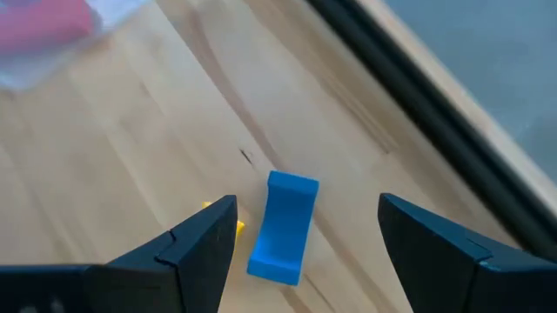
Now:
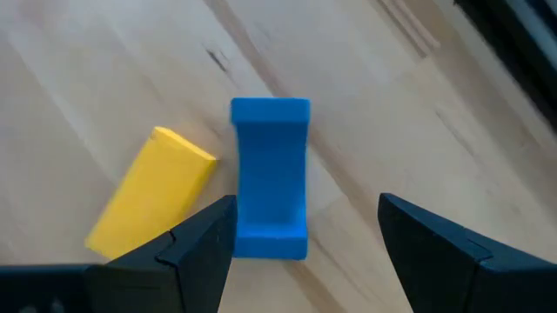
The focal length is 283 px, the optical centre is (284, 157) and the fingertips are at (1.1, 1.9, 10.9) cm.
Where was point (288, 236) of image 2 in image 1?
[287, 267]
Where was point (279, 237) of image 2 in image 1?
[281, 266]
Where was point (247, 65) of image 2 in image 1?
[266, 160]
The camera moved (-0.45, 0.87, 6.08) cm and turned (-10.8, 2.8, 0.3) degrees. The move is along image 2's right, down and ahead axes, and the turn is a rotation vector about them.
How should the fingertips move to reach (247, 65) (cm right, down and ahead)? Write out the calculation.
In image 1: (266, 160)
Lens distortion: small
With the camera's turn undone = (266, 160) rotated by (10.8, -2.8, -0.3) degrees = (251, 106)
Shift in y = 106 - 65 = 41 px
Pixels from centre = 106 - 157 = -51 px
Depth = (focal length · move down - pixels from centre · move ahead) / shift = (283 · 0.87 - (-51) · 6.08) / 41 = (246.21 - (-310.08)) / 41 = 556.29 / 41 = 13.6 cm
Right of the camera = (x - centre x) · depth / focal length = (247 - 284) · 13.6 / 283 = -1.8 cm
Down from the camera = (y - centre y) · depth / focal length = (65 - 157) · 13.6 / 283 = -4.4 cm
From the fingertips = (right, down, depth) - fingertips = (-1.8, -4.4, 13.6) - (1.1, 1.9, 10.9) = (-2.9, -6.3, 2.7) cm
Would closing now pinch that exact spot? no
